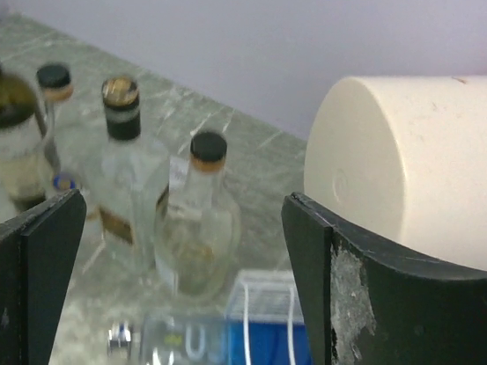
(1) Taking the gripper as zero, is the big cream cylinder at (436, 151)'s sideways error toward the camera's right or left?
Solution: right
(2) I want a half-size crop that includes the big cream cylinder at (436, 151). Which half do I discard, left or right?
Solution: left
